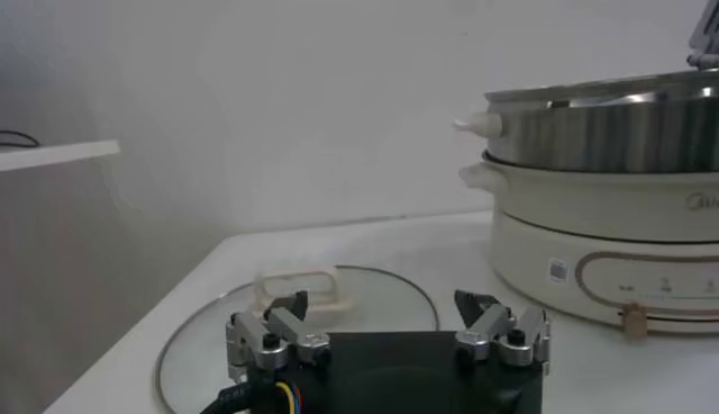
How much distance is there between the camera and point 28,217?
0.753 meters

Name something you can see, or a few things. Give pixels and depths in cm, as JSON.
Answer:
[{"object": "steamer", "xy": [607, 125], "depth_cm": 28.9}]

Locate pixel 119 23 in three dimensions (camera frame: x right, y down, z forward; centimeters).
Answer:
(-41.9, -33.1, 64.0)

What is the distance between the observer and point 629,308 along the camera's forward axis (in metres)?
0.311

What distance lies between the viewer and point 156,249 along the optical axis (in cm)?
76.8

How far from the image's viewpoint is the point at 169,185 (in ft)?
2.382

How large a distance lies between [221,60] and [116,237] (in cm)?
42.8

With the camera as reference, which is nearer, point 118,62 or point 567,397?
point 567,397

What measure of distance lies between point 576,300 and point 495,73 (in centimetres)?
45.1

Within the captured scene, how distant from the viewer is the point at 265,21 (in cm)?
63.4

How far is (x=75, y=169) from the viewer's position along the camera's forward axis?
71.8 cm

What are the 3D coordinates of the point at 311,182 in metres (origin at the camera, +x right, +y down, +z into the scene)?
(-0.093, -0.058, 0.718)

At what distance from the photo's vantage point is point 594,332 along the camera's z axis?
0.337 meters

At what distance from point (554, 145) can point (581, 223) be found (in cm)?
7.2

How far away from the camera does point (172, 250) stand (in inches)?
30.23

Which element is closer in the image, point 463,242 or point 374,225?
point 463,242

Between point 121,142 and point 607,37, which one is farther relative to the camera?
point 121,142

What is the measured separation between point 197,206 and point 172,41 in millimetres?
303
